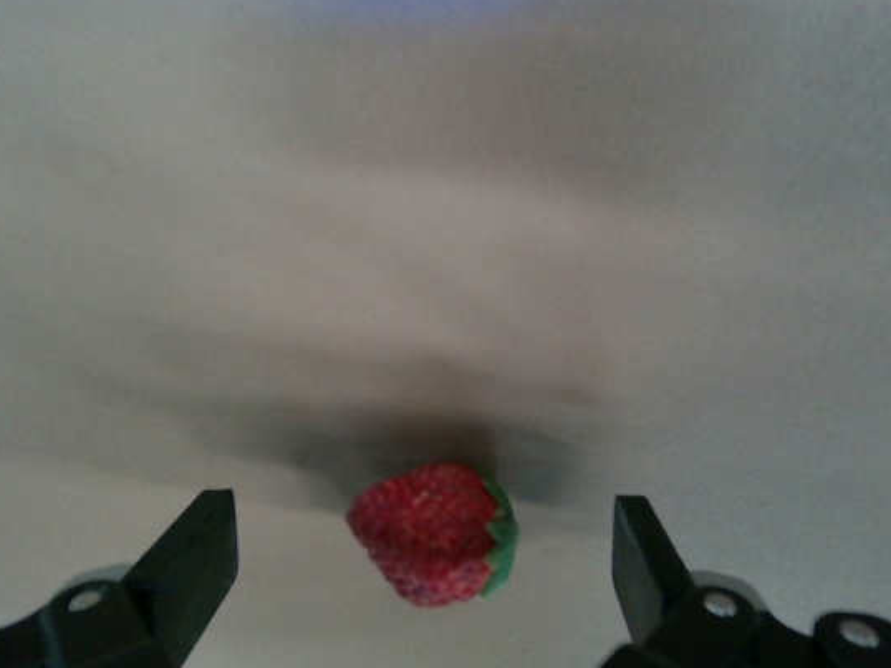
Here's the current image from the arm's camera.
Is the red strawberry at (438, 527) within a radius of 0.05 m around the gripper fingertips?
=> yes
